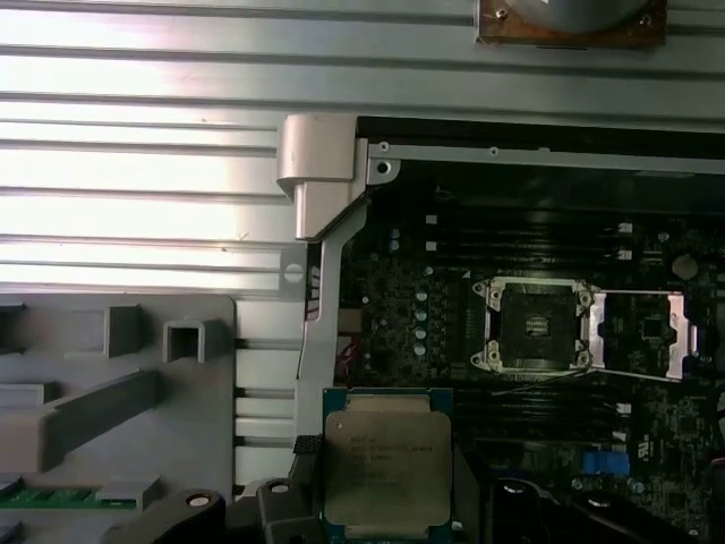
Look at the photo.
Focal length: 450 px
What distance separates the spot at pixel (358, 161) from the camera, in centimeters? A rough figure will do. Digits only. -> 20
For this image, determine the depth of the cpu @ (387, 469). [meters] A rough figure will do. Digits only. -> 0.15
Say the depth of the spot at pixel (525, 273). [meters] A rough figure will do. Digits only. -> 0.35
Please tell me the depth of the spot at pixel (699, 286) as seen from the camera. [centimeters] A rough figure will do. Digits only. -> 35
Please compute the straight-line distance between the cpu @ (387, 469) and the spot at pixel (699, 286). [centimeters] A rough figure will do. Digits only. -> 33
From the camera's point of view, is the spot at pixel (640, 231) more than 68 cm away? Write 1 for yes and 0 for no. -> 0
